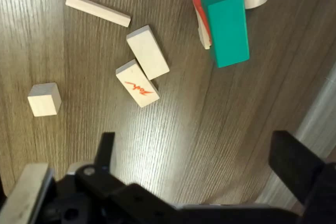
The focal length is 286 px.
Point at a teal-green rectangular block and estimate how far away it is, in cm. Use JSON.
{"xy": [230, 31], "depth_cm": 24.6}
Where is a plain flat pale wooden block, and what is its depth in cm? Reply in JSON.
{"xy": [148, 53], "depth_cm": 33.6}
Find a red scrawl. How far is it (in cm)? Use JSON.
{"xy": [135, 87], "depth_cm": 36.3}
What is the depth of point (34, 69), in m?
0.354
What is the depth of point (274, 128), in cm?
45.1
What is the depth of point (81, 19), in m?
0.322
